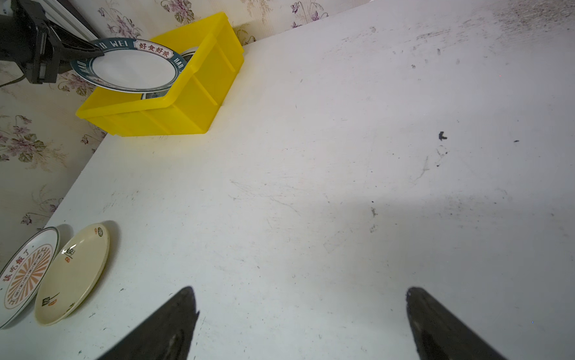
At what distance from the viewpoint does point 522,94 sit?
0.225 metres

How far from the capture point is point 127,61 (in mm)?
454

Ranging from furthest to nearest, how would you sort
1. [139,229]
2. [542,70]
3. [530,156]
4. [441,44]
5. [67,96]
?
[67,96]
[139,229]
[441,44]
[542,70]
[530,156]

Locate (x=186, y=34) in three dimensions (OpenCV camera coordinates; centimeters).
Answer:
(-23.6, -32.3, 52.1)

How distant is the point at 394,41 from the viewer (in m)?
0.348

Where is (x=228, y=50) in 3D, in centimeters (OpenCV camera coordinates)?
(-12.6, -26.2, 47.3)

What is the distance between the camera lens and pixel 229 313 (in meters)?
0.259

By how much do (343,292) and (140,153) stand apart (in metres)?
0.528

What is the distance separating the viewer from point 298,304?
0.231 metres

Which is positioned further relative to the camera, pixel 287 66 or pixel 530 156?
pixel 287 66

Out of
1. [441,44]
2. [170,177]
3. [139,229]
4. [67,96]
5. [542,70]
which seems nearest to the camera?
[542,70]

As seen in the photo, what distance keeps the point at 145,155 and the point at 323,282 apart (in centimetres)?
48.2

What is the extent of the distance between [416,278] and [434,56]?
28.7 centimetres

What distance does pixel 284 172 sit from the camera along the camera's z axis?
31.8 centimetres

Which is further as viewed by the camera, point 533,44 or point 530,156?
point 533,44

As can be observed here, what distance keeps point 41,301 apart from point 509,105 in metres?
0.737

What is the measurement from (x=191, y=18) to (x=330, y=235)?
2.155ft

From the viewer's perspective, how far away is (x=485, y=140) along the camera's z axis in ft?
0.727

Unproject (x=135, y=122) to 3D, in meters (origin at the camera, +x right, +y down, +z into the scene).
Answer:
(-0.328, -0.117, 0.489)

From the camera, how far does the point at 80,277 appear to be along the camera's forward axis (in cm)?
40.2

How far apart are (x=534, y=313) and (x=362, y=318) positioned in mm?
128

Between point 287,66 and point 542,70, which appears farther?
point 287,66

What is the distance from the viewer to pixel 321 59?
406mm
